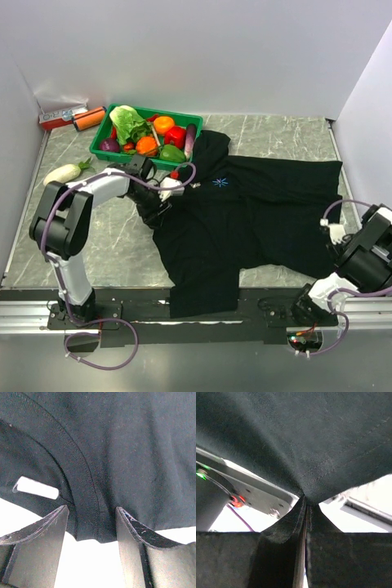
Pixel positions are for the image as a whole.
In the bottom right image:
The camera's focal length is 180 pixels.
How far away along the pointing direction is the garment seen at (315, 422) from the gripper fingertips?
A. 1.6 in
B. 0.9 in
B. 0.9 in

